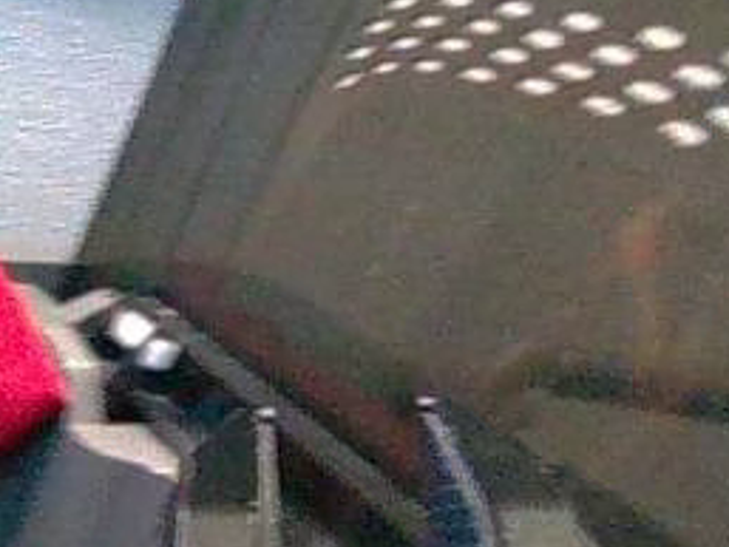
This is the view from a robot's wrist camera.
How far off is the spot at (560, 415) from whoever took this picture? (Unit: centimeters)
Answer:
Approx. 30.7 cm.
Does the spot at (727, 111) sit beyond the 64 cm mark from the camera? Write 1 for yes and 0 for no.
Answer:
0
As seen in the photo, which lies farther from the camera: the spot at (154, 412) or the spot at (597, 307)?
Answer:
The spot at (154, 412).
